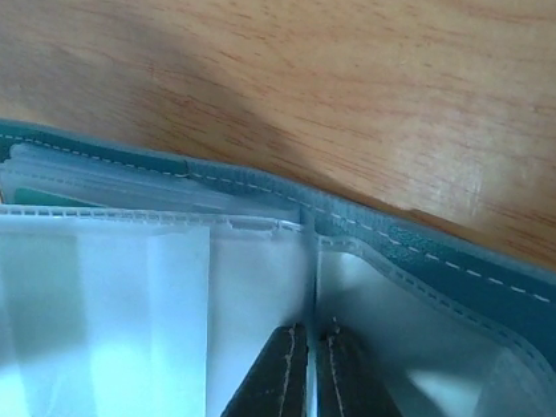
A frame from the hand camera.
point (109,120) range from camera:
127 millimeters
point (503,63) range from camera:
59 millimeters
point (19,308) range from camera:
101 millimeters
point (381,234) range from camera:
80 millimeters
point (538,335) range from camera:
68 millimeters
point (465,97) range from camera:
64 millimeters
